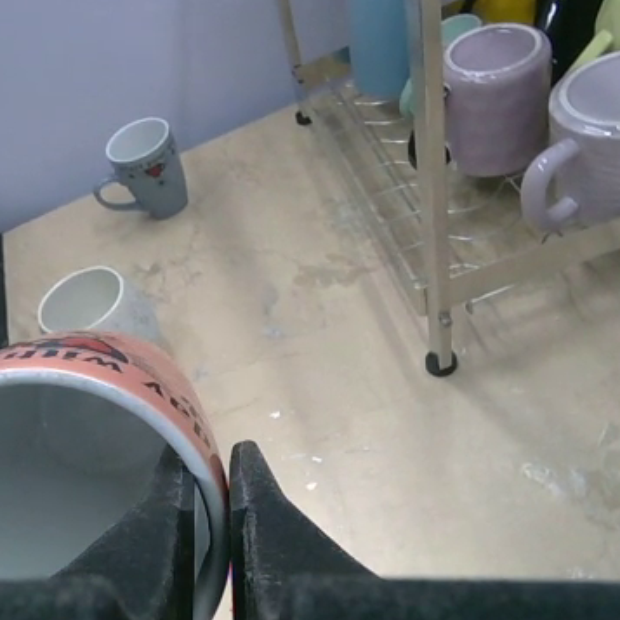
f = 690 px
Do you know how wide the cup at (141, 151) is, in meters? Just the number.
0.08
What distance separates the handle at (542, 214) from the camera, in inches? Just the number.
19
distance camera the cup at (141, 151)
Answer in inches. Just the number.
28
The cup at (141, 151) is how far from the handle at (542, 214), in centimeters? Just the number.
40
